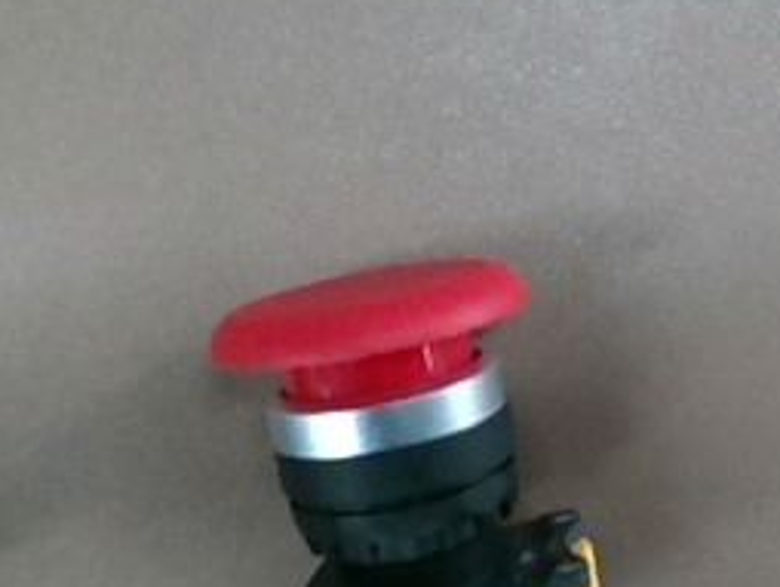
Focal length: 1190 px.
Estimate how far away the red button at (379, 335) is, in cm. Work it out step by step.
Physical size ≈ 3.9 cm
Endpoints: (222, 367), (523, 306)
Size in the image = √((523 − 222)² + (367 − 306)²) = 307 px
Distance from the camera = focal length × physical size ÷ size in the image = 1190 × 3.9 ÷ 307 = 15.1 cm
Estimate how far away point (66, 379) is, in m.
0.165
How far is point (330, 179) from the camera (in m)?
0.163
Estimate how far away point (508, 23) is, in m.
0.161
